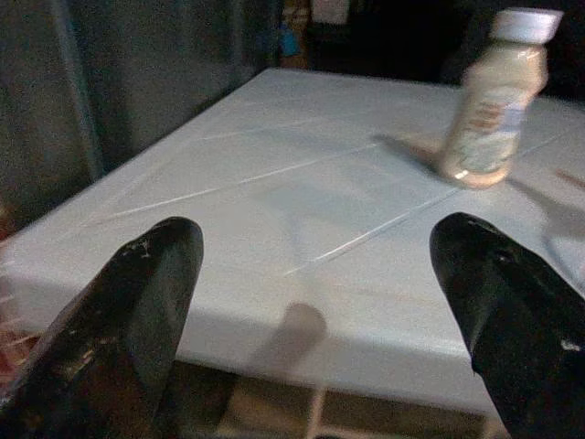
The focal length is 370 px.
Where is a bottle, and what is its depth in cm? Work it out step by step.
Pixel: (488, 109)
Edge pixels: (463, 79), (528, 106)
Size in the image = sqrt((528 - 463)**2 + (106 - 79)**2) = 70 px
Real size ~ 5.1 cm
Distance = focal length * real size / size in the image = 370 * 5.1 / 70 = 27.0 cm
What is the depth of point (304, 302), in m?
0.190
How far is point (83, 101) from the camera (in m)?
0.293
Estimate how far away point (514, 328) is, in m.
0.068
